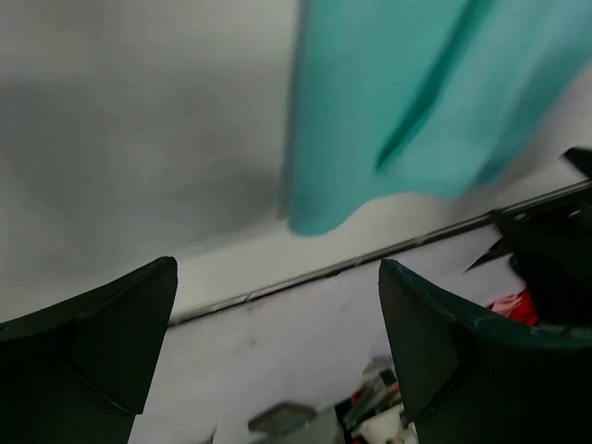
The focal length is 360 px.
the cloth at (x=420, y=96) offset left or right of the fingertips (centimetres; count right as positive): 7
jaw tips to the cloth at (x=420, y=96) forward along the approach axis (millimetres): 92
